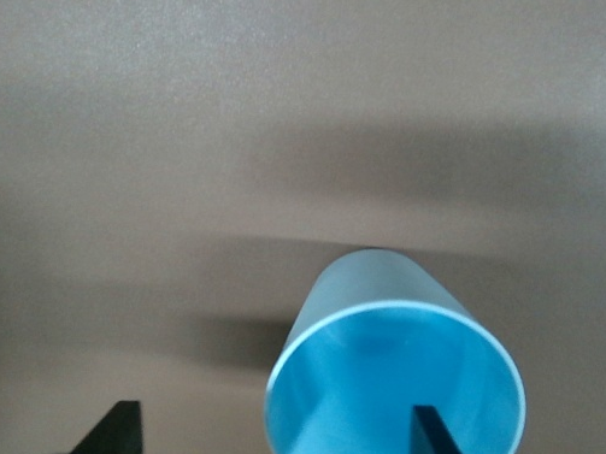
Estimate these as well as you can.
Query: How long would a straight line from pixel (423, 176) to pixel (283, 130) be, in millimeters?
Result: 62 millimeters
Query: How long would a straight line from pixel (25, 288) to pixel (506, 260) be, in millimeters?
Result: 226 millimeters
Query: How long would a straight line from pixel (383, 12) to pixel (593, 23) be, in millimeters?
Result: 79 millimeters
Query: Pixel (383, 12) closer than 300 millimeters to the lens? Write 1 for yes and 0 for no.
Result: 1
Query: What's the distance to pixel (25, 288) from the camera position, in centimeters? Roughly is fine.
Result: 22 centimeters
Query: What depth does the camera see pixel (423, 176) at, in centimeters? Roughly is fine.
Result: 20 centimeters
